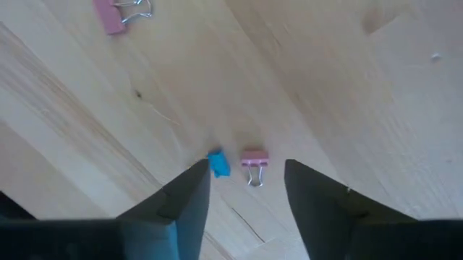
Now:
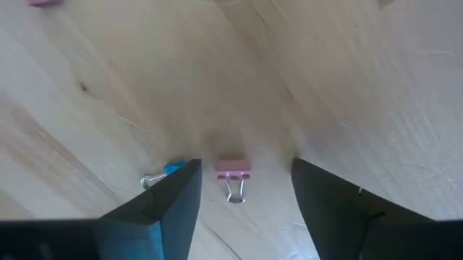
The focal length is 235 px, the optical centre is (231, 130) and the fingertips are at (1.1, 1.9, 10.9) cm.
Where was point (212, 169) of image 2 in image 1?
[237, 158]
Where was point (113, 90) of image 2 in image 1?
[160, 96]
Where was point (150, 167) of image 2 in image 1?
[187, 158]
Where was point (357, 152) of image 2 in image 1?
[351, 143]
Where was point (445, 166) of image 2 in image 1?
[421, 155]
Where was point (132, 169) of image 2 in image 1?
[171, 160]
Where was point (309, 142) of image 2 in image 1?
[314, 134]
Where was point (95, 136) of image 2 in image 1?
[144, 133]
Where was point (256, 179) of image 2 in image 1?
[272, 166]
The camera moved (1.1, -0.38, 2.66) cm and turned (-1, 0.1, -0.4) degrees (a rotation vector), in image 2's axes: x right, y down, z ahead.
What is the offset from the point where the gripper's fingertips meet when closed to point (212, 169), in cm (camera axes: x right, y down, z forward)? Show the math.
In image 1: (237, 158)
Lens distortion: small
Without the rotation = (237, 158) rotated by (1, -0.1, 0.4) degrees = (236, 154)
Shift in x = 236 - 212 = 24 px
Pixels from centre = 236 - 231 = 5 px
Depth = (focal length · move right - pixels from centre · move ahead) / shift = (235 · 1.1 - 5 · 2.66) / 24 = (258.5 - 13.3) / 24 = 245.2 / 24 = 10.2 cm
Right of the camera = (x - centre x) · depth / focal length = (212 - 231) · 10.2 / 235 = -0.8 cm
Down from the camera = (y - centre y) · depth / focal length = (169 - 130) · 10.2 / 235 = 1.7 cm
From the fingertips = (right, down, depth) - fingertips = (-0.8, 1.7, 10.2) - (1.1, 1.9, 10.9) = (-1.9, -0.2, -0.7) cm
Between the fingers? yes
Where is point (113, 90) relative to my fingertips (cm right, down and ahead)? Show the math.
In image 1: (160, 96)
Lens distortion: small
Without the rotation = (160, 96) rotated by (1, -0.1, 0.4) degrees = (160, 91)
Shift in x = 160 - 113 = 47 px
Pixels from centre = 160 - 231 = -71 px
Depth = (focal length · move right - pixels from centre · move ahead) / shift = (235 · 1.1 - (-71) · 2.66) / 47 = (258.5 - (-188.86)) / 47 = 447.36 / 47 = 9.5 cm
Right of the camera = (x - centre x) · depth / focal length = (113 - 231) · 9.5 / 235 = -4.8 cm
Down from the camera = (y - centre y) · depth / focal length = (90 - 130) · 9.5 / 235 = -1.6 cm
From the fingertips = (right, down, depth) - fingertips = (-4.8, -1.6, 9.5) - (1.1, 1.9, 10.9) = (-5.9, -3.5, -1.4) cm
Between the fingers? no
